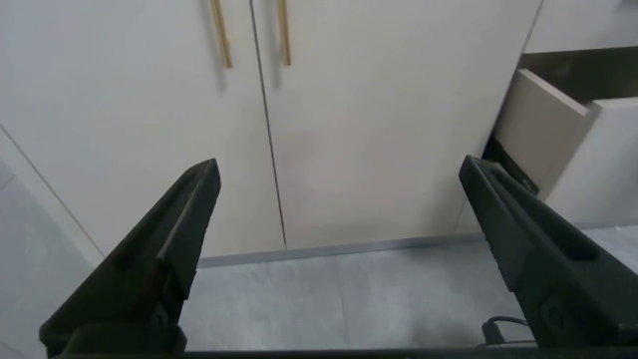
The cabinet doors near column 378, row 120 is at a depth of 54.5cm.
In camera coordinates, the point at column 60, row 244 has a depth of 59.1cm.
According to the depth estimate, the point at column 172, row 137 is 51.1cm from the camera.
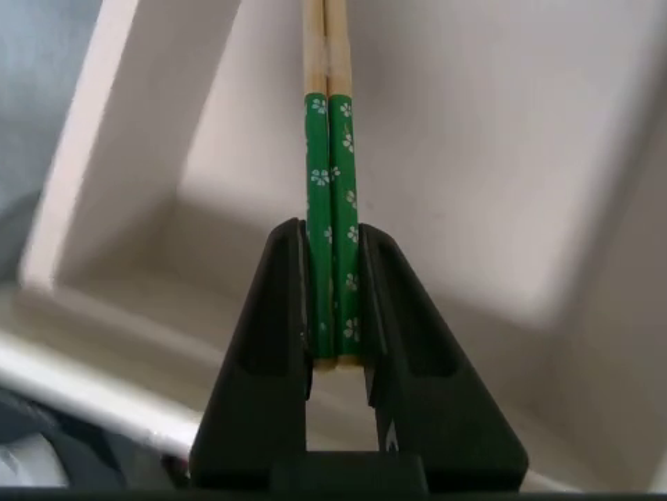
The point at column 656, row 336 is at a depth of 27.1cm.
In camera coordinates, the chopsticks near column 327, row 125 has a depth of 14.4cm.
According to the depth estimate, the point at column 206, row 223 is 36.3cm from the camera.
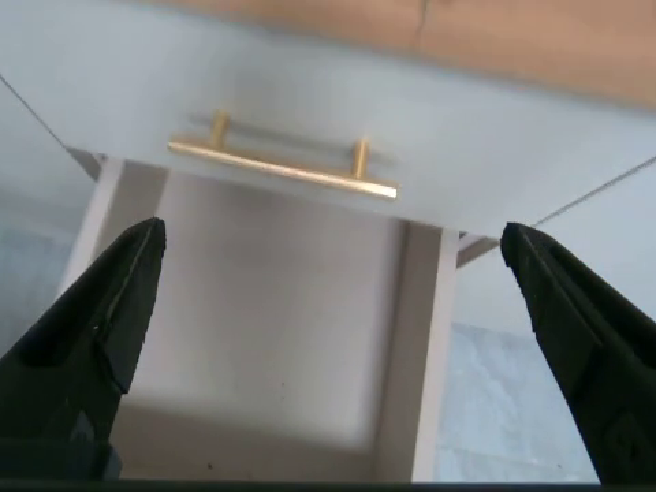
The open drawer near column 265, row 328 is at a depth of 53.1cm.
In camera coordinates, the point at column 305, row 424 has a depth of 51.3cm.
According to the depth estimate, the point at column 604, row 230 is 36.3cm from the camera.
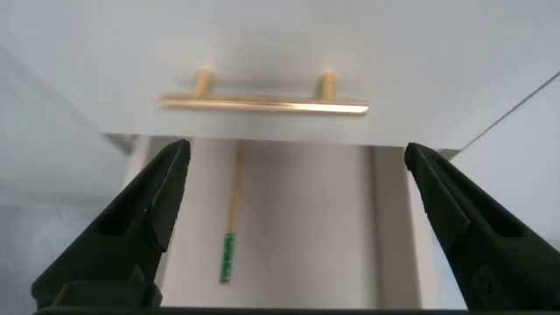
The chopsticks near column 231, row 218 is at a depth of 47.8cm.
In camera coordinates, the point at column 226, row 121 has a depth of 28.0cm.
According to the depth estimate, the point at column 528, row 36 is 18.1cm from the camera.
